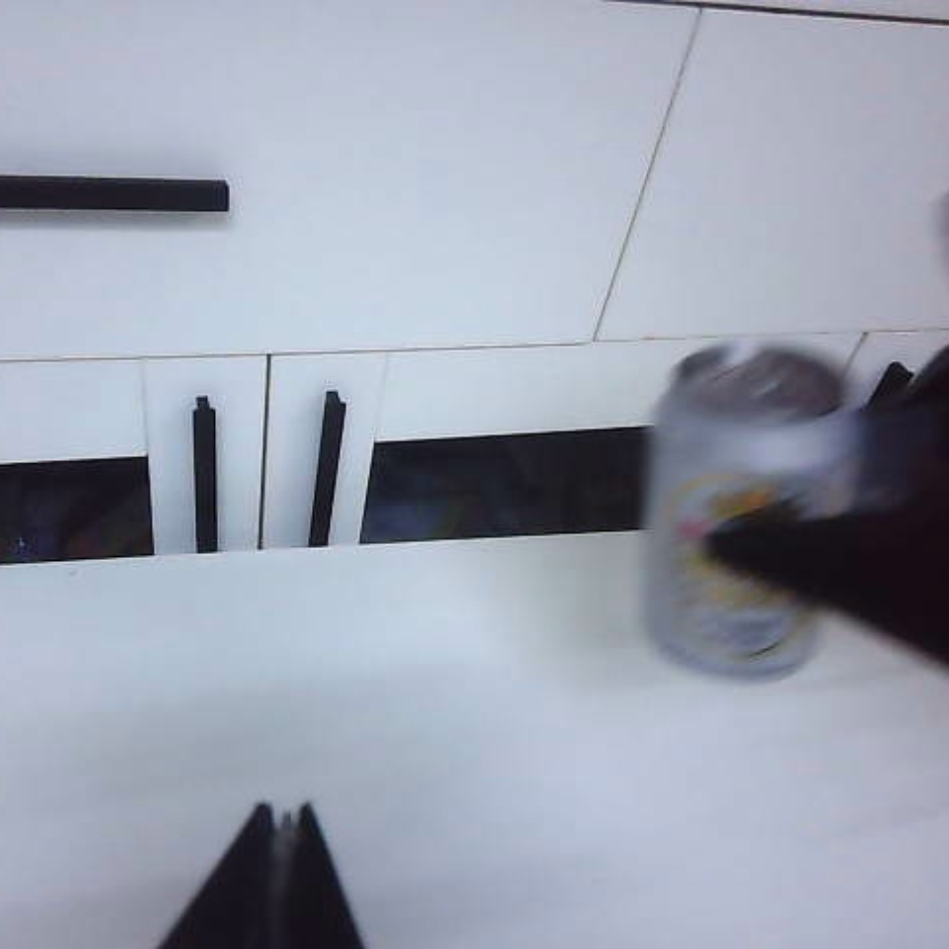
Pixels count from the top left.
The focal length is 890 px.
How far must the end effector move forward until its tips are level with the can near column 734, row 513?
Approx. 18 cm.
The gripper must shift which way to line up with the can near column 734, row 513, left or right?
Right.
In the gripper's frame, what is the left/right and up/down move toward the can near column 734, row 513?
12 cm right; 7 cm down.
